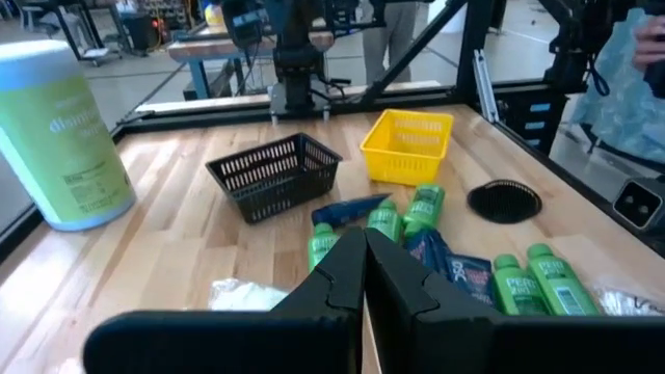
In centimetres, how far is the green bottle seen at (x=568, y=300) from the fingertips along x, y and z, given camera axes x right, y down, z forward? Positive values mean it lies in that axis's positive direction from the fingertips. 18.6, 7.3, 16.9
Describe the black disc's position with the gripper's fingertips as the reference point: three values x, y, z in centimetres, camera axes x right, y down, z forward. 20.8, -0.4, 32.0
